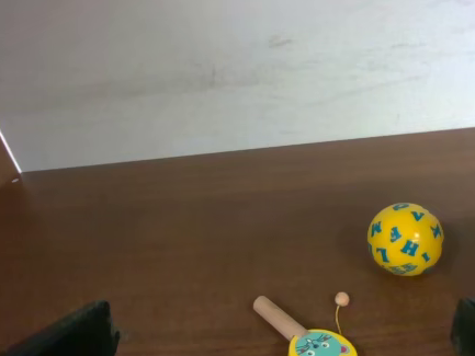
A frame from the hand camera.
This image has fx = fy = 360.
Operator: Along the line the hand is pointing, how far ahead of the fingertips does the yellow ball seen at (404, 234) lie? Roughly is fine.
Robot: Approx. 195 mm
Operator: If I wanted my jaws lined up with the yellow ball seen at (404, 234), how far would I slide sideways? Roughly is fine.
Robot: Right: 102 mm
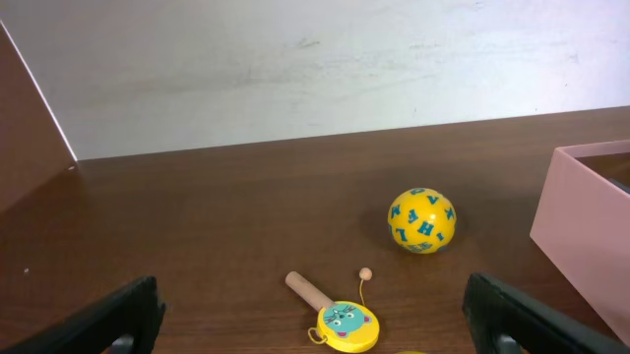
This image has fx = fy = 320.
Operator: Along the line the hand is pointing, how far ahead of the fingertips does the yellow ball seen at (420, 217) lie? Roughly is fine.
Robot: Approx. 181 mm
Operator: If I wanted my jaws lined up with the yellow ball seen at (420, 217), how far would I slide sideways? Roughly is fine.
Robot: Right: 98 mm
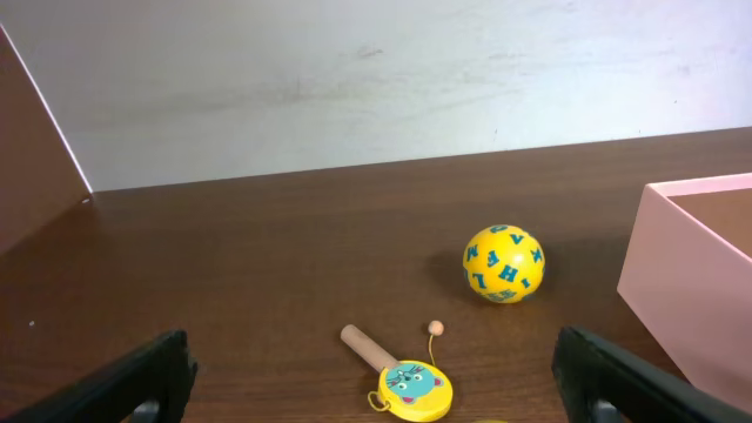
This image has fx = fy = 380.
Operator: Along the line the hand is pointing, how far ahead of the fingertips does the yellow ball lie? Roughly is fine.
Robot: Approx. 194 mm
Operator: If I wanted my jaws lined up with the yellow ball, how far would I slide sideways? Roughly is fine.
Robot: Right: 102 mm
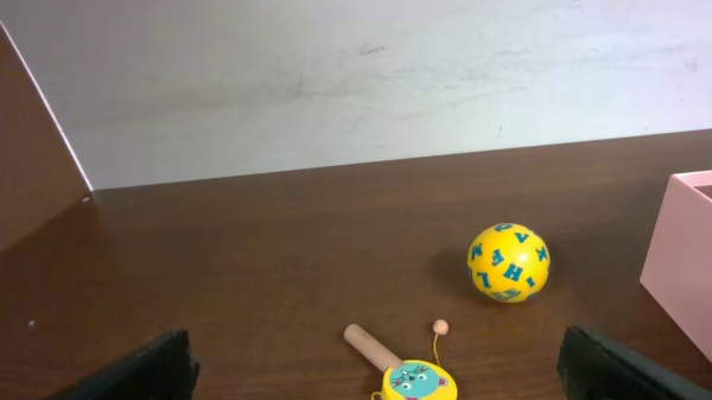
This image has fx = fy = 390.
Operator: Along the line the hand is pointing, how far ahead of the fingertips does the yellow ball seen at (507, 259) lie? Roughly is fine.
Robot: Approx. 181 mm
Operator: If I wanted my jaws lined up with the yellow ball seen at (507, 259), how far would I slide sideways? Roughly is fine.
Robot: Right: 98 mm
